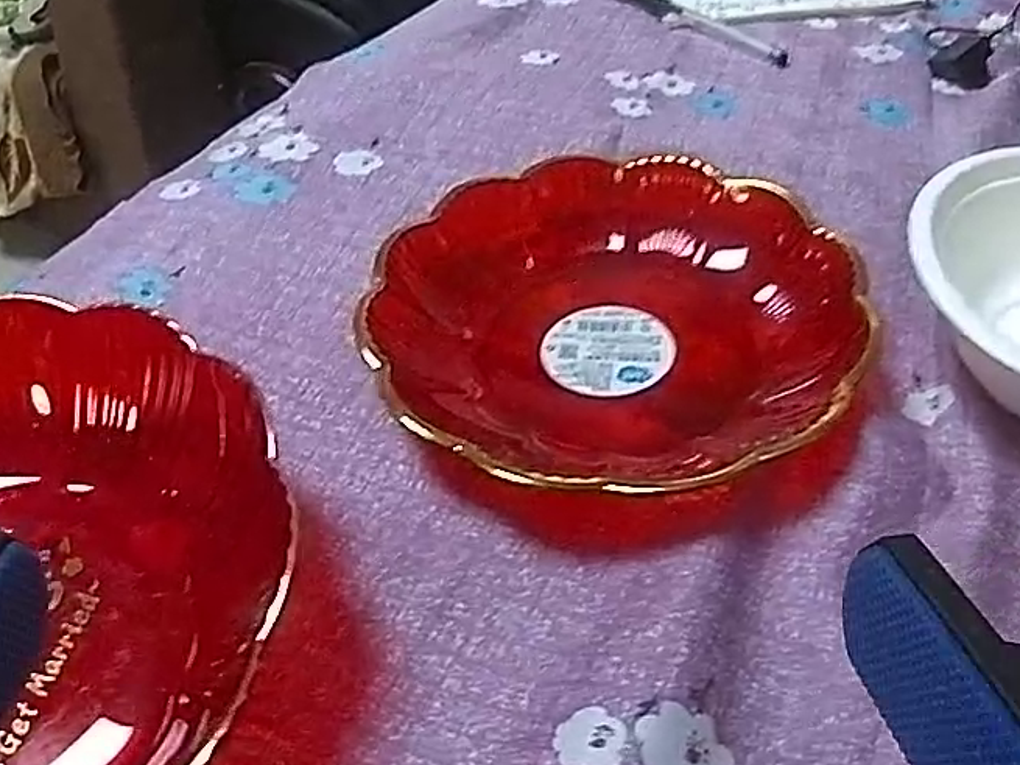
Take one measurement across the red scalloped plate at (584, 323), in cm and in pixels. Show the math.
Real span: about 16.0 cm
Edges: (357, 326), (875, 326)
Apparent span = 875 - 357 = 518 px
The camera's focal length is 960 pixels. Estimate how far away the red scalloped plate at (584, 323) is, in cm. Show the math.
Depth = focal length * real span / apparent span = 960 * 16.0 / 518 = 29.7 cm
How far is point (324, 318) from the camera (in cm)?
34.0
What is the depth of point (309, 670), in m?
0.23
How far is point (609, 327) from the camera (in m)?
0.32
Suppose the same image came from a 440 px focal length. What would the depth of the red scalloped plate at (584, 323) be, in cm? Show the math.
Depth = focal length * real span / apparent span = 440 * 16.0 / 518 = 13.6 cm
